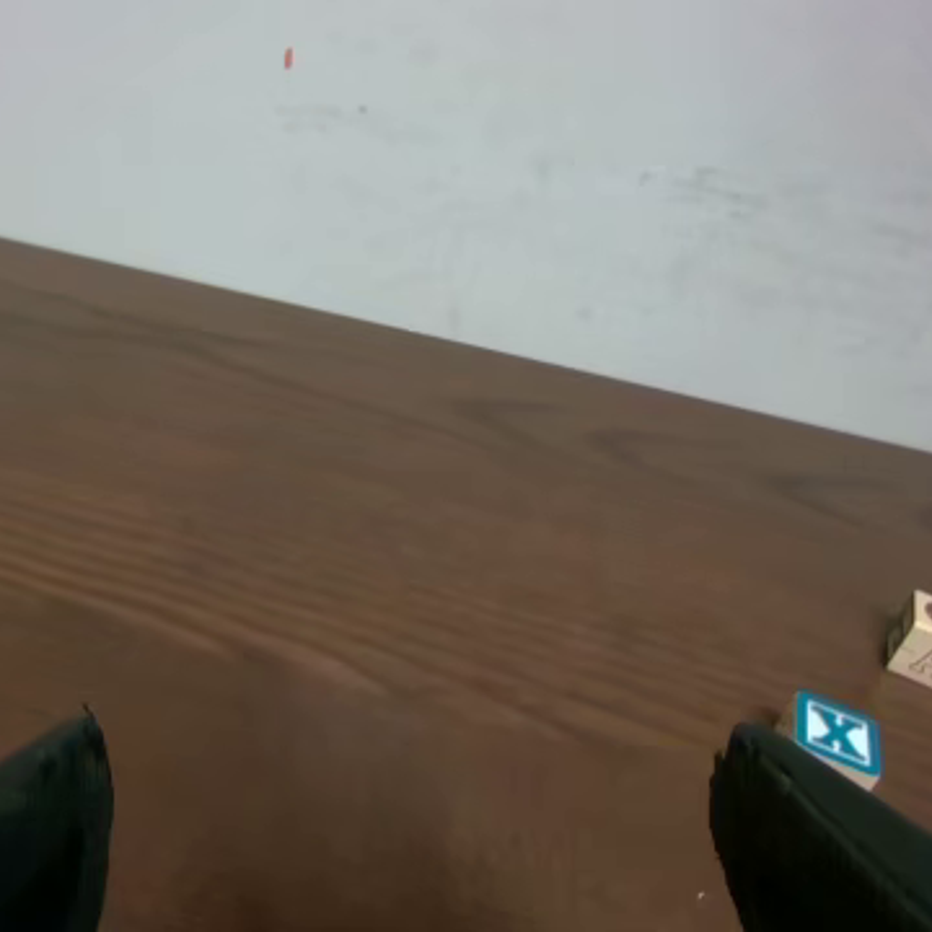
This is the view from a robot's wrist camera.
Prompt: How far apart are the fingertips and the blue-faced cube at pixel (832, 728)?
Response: 265 mm

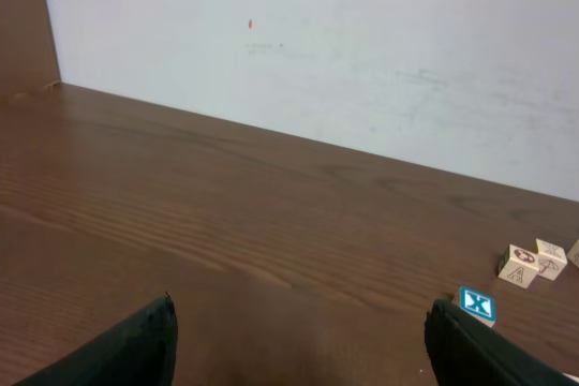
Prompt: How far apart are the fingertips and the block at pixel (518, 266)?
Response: 360 mm

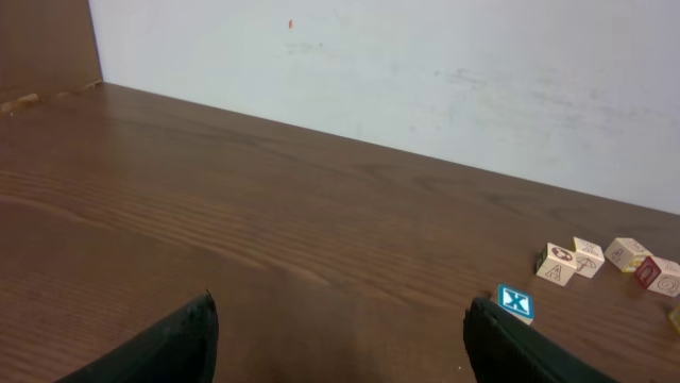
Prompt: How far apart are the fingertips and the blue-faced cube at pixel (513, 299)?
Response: 265 mm

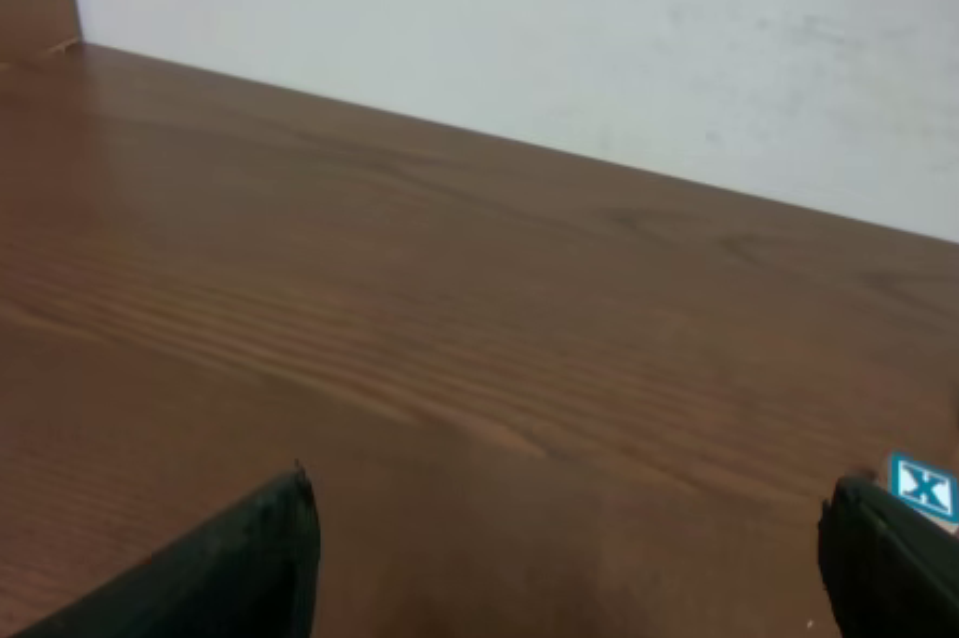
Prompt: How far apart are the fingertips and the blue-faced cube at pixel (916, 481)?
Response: 265 mm

